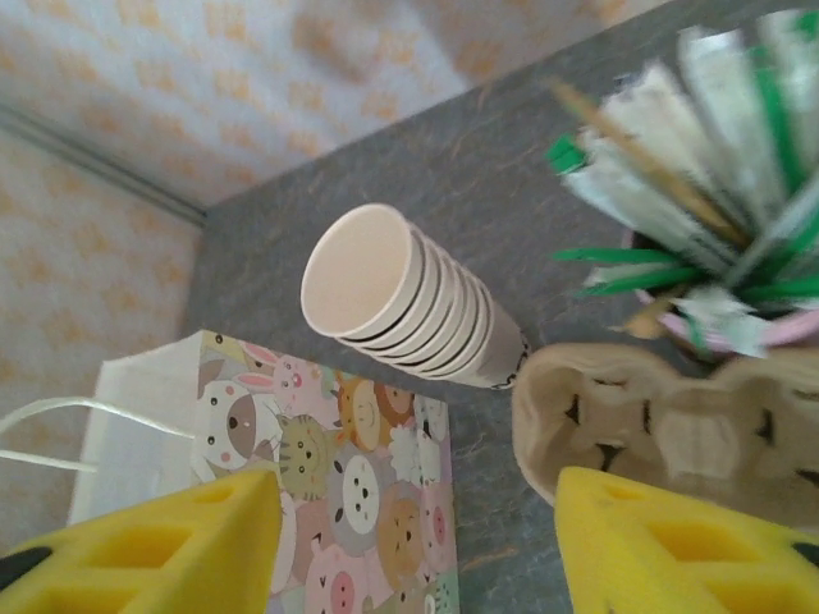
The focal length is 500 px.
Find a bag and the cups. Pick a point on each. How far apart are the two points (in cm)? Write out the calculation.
Bag: at (346, 498), depth ≈ 33.1 cm
Cups: at (422, 314), depth ≈ 30.3 cm
Gap across the image ≈ 13.3 cm
Depth gap = 33.1 − 30.3 = 2.8 cm
Total distance = √(gap across the image² + depth gap²) = √(13.3² + 2.8²) = 13.6 cm
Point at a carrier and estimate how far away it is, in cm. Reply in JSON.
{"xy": [641, 412], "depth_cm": 32.4}
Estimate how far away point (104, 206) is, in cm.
77.7
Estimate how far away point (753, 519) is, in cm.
6.9
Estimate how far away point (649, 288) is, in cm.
26.1
